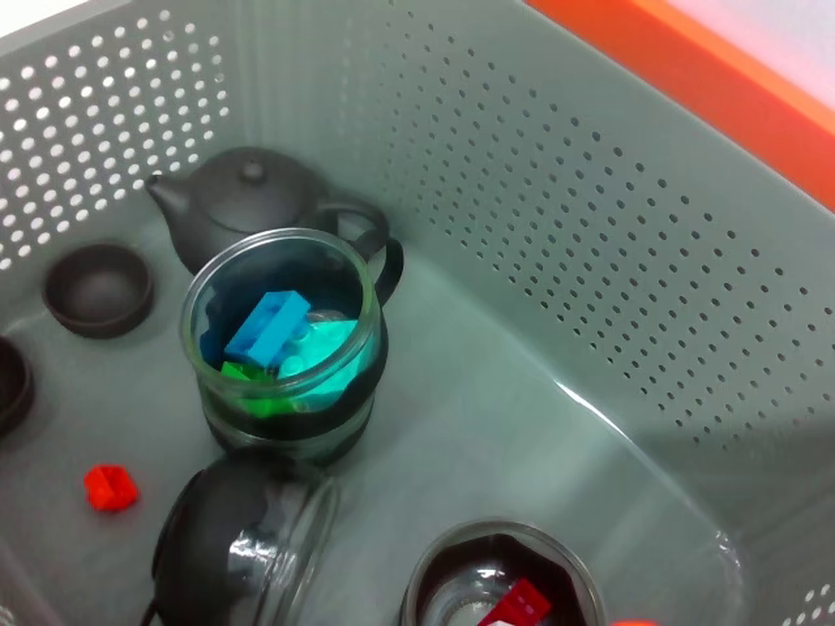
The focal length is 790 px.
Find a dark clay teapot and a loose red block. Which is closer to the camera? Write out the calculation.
Dark clay teapot: pixel (256, 209), depth ≈ 37.1 cm
Loose red block: pixel (110, 488), depth ≈ 33.3 cm
Comparison: 33.3 < 37.1
Closer to the camera: loose red block
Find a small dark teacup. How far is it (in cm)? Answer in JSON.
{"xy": [97, 291], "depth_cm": 38.0}
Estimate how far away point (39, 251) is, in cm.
36.7
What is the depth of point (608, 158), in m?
0.30
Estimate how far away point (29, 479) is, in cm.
34.1
